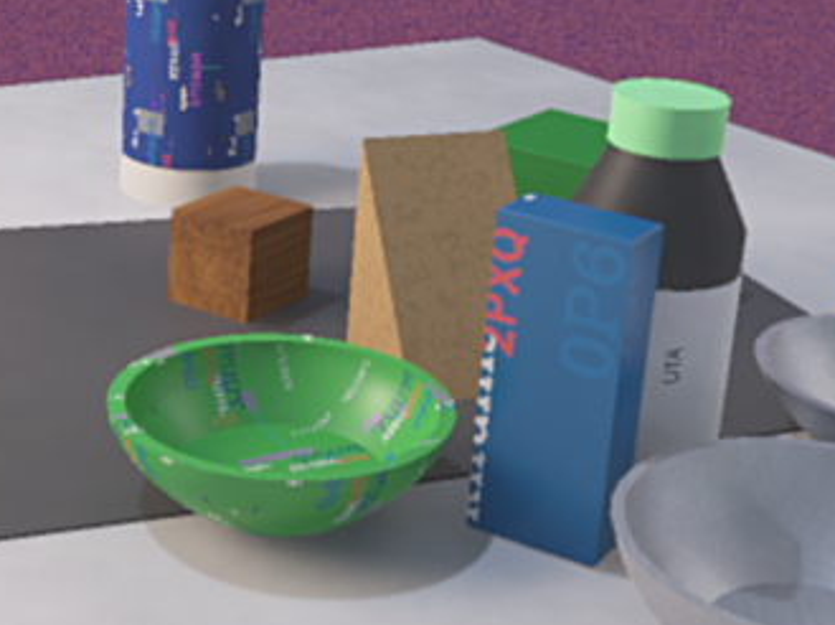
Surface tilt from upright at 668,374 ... 0 deg
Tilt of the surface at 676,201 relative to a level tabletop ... 63 deg
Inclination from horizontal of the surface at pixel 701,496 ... 61 deg
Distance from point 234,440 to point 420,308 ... 8.1 cm
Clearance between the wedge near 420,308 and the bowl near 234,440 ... 3.2 cm
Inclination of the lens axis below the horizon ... 21 deg
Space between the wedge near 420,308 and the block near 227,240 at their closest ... 3.7 cm
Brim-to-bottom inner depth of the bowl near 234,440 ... 2.0 cm
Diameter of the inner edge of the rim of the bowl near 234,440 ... 8.1 cm
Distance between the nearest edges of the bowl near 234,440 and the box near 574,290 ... 0.6 cm
